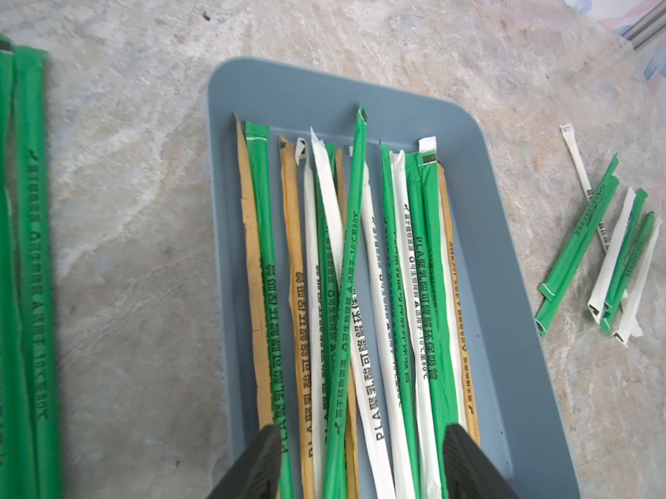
> Across and up/down, how far is the green straw @ (x=257, y=131) from where the TCP is pointing? Answer in a sentence.
To aim the arm at the green straw @ (x=257, y=131), jog it 0.066 meters left and 0.071 meters up.
> Tell me the along-axis distance from the gripper's tips to the green straw @ (x=257, y=131). Answer in a sentence.
Along the gripper's pointing direction, the green straw @ (x=257, y=131) lies ahead of the fingertips by 0.138 meters.
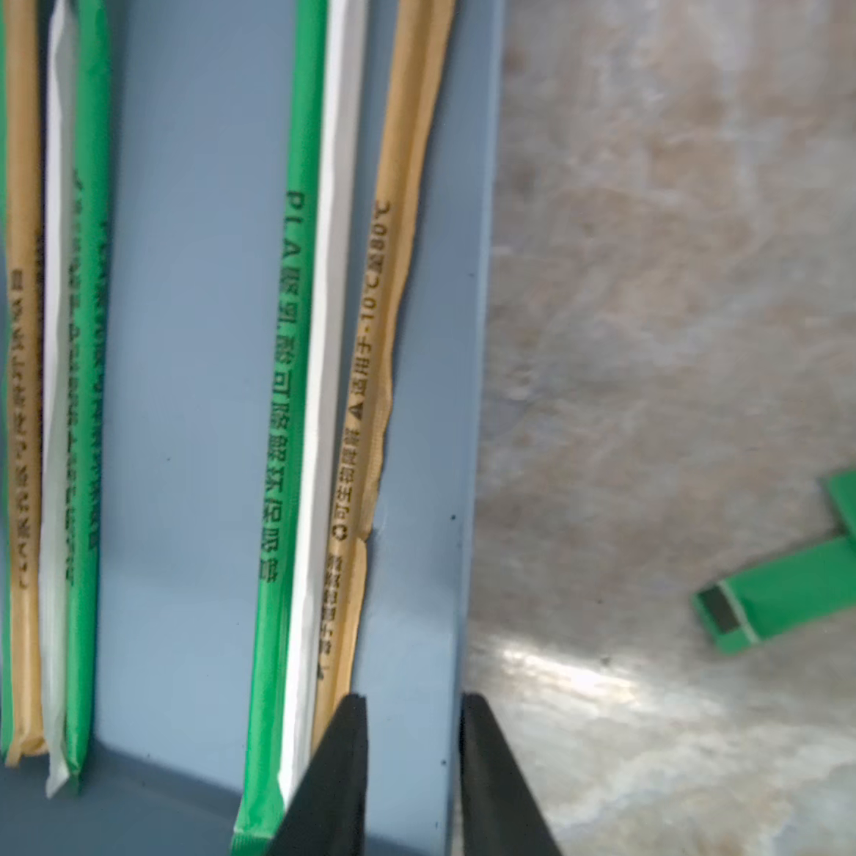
> Across and up/down, how far is the green straw @ (x=260, y=811) from where the TCP is pointing? Answer in a sentence.
To aim the arm at the green straw @ (x=260, y=811), jog it 0.051 meters left and 0.073 meters down.
> Tell me the along-axis distance from the gripper's tips to the green straw @ (x=260, y=811). Answer in a sentence.
Along the gripper's pointing direction, the green straw @ (x=260, y=811) lies ahead of the fingertips by 0.024 meters.
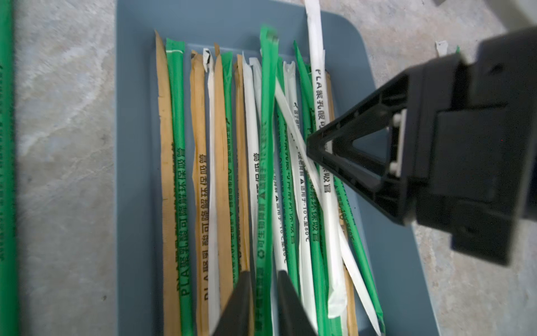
> Across and up/down, how far is the green straw @ (x=174, y=47) from where the TCP is pointing? Answer in a sentence.
To aim the arm at the green straw @ (x=174, y=47), jog it 0.071 meters left and 0.102 meters up.
> Tell me the along-axis distance from the gripper's tips to the green straw @ (x=174, y=47). Answer in a sentence.
Along the gripper's pointing direction, the green straw @ (x=174, y=47) lies ahead of the fingertips by 0.110 meters.
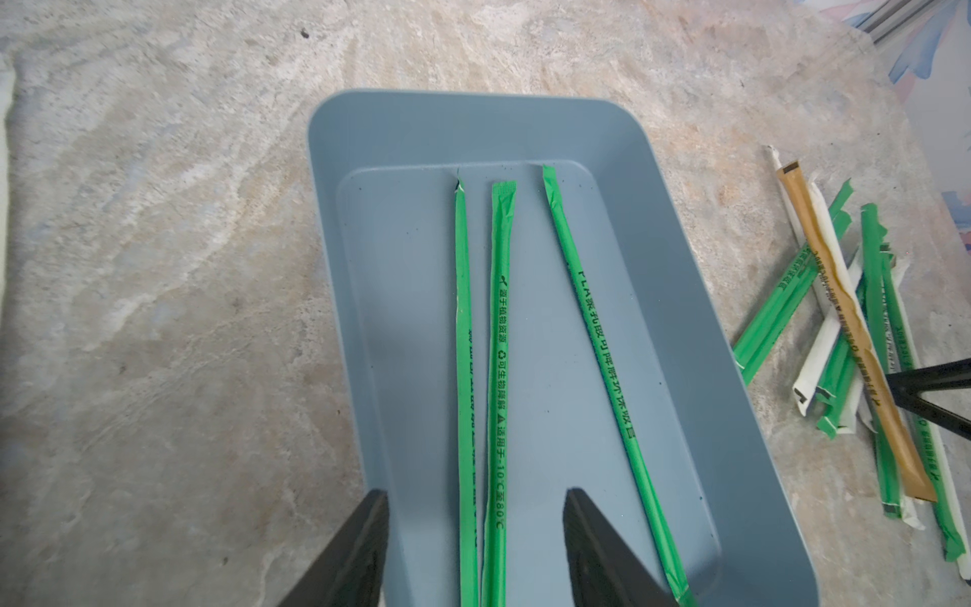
> Across and up/down, how far is the green straw @ (x=665, y=547) from where the TCP is pointing? Answer in a sentence.
To aim the arm at the green straw @ (x=665, y=547), jog it 0.094 meters right and 0.090 meters down.
> Tell me the along-axis distance from the gripper's tips to the green straw @ (x=665, y=547). Answer in a sentence.
Along the gripper's pointing direction, the green straw @ (x=665, y=547) lies ahead of the fingertips by 0.039 meters.
